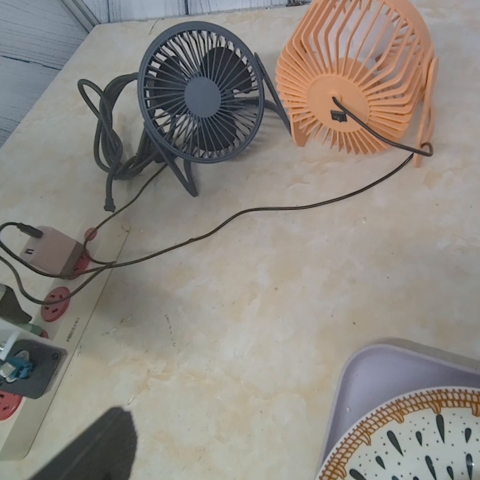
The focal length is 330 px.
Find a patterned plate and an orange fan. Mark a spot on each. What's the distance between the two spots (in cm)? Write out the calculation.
Patterned plate: at (415, 451), depth ≈ 21.7 cm
Orange fan: at (359, 57), depth ≈ 28.9 cm
Difference across the image ≈ 27.3 cm
Depth difference = 28.9 − 21.7 = 7.2 cm
Distance = √(difference across the image² + depth difference²) = √(27.3² + 7.2²) = 28.2 cm
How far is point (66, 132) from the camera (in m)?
0.555
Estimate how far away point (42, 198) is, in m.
0.496
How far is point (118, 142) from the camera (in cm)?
45.8
